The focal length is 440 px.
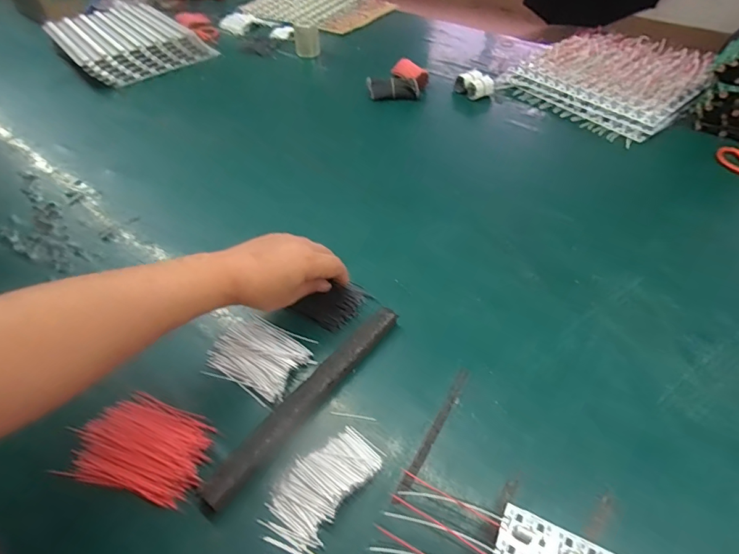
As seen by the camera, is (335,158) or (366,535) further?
(335,158)

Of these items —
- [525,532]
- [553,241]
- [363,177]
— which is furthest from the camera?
[363,177]

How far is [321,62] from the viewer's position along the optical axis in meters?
1.061

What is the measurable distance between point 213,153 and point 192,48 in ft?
1.809

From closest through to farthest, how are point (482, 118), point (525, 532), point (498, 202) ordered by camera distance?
1. point (525, 532)
2. point (498, 202)
3. point (482, 118)

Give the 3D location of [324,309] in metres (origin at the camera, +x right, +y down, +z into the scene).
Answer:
(-0.049, 0.035, 0.468)

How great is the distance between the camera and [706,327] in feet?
1.508

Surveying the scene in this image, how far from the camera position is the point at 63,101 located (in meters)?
0.936

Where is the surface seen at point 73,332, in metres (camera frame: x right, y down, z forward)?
(-0.207, 0.039, 0.305)

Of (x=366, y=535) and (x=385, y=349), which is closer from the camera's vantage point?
(x=366, y=535)

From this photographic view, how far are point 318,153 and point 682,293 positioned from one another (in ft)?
1.829

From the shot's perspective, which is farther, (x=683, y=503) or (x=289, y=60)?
(x=289, y=60)

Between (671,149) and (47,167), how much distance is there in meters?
1.034

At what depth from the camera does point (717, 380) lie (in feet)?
1.376

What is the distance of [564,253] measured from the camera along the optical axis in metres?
0.547

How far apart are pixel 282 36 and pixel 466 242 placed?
2.914 ft

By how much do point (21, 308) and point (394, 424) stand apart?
11.63 inches

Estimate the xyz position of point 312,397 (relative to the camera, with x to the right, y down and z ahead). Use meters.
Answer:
(-0.052, 0.110, 0.398)

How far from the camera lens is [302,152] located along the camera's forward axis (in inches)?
28.74

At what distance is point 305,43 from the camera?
3.365 feet

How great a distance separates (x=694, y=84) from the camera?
82.1 centimetres

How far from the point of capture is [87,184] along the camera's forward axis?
669 millimetres

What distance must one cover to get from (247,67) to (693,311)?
0.968 m
